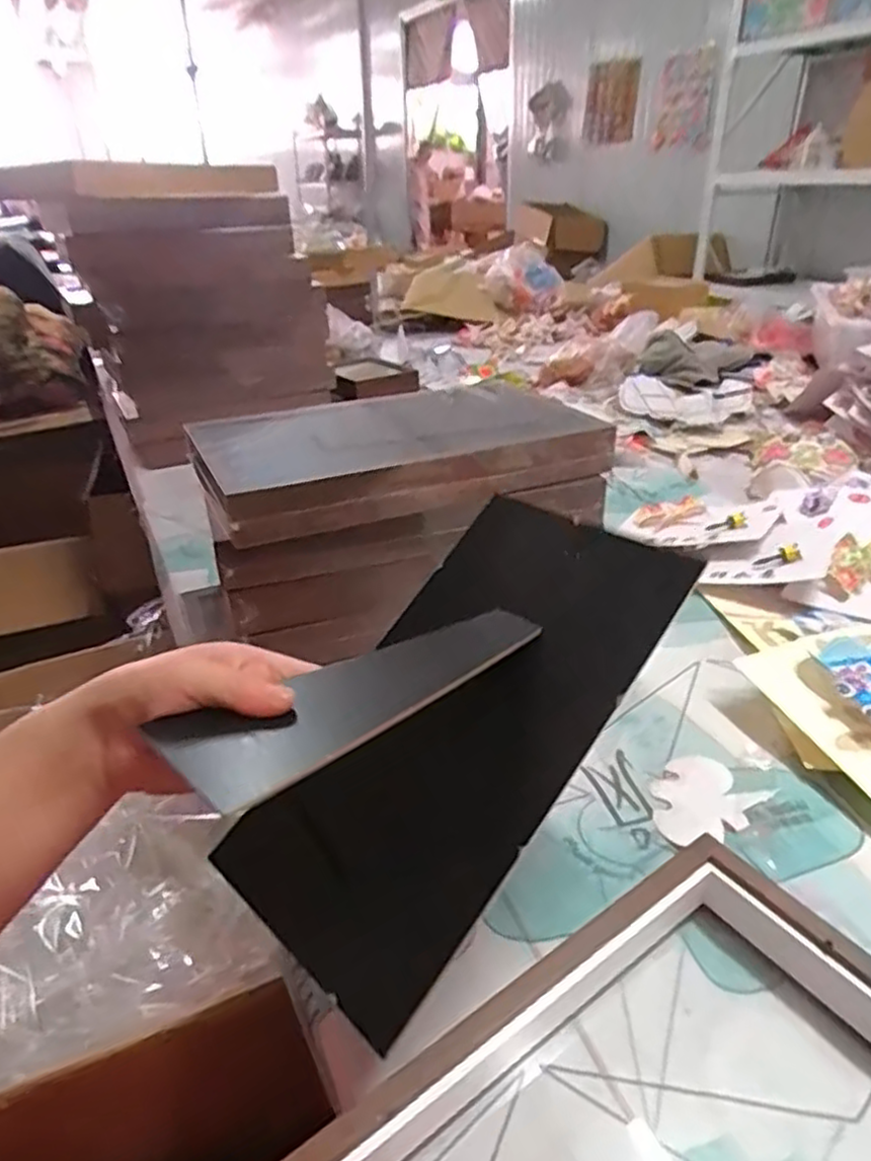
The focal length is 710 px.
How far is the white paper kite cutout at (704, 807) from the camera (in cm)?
53.9
